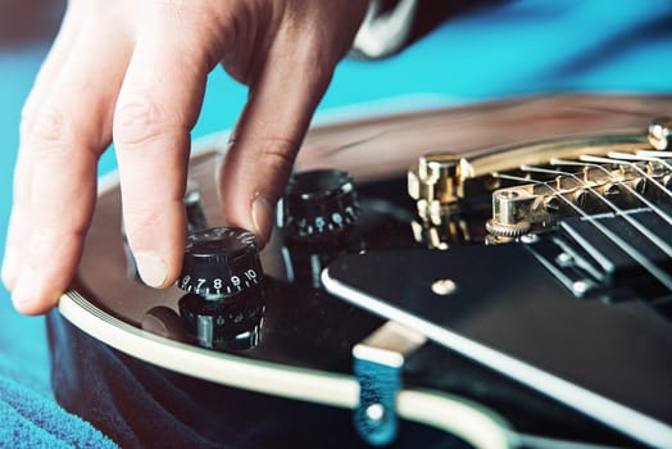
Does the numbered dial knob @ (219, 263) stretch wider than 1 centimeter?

yes

